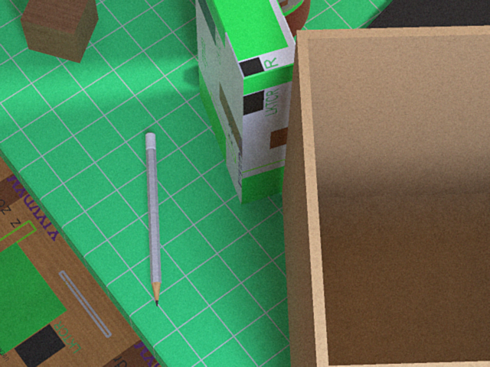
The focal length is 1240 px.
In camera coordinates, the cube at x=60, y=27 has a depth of 90 cm.
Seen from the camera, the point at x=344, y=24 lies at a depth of 95 cm.
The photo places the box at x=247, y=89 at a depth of 74 cm.
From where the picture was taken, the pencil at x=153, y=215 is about 88 cm away.
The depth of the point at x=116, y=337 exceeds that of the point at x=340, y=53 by 110 cm.
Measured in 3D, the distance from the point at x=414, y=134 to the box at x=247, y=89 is 13 cm.
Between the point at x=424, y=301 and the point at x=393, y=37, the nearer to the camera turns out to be the point at x=393, y=37.
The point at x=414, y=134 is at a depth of 80 cm.
